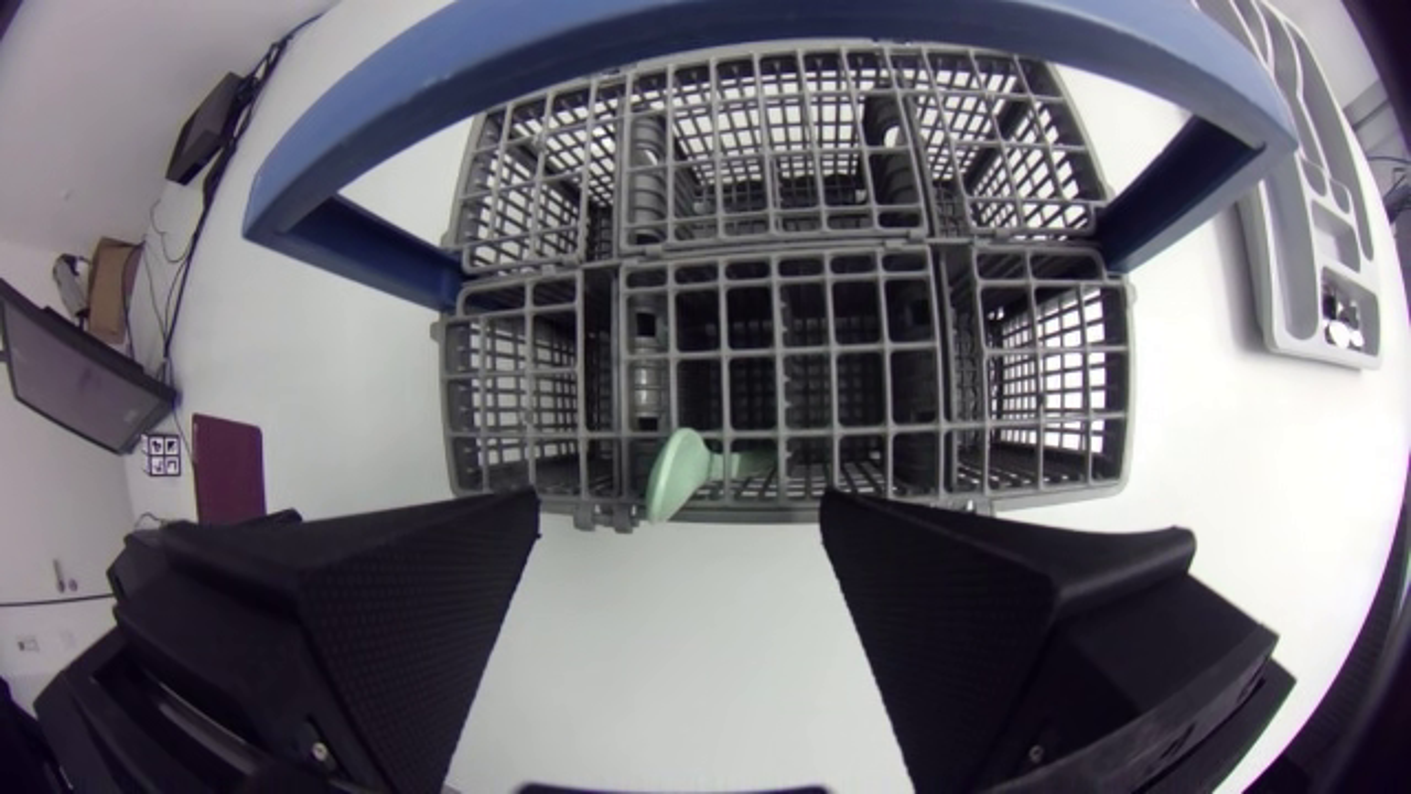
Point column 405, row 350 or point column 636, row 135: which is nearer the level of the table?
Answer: point column 405, row 350
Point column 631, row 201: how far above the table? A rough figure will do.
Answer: 12 centimeters
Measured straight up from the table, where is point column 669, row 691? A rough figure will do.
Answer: 0 centimeters
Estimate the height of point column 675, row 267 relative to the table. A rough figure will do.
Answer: 12 centimeters
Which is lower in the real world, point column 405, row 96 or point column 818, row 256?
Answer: point column 818, row 256
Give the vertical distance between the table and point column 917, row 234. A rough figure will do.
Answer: 12 centimeters
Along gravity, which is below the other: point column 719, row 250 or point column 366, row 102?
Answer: point column 719, row 250
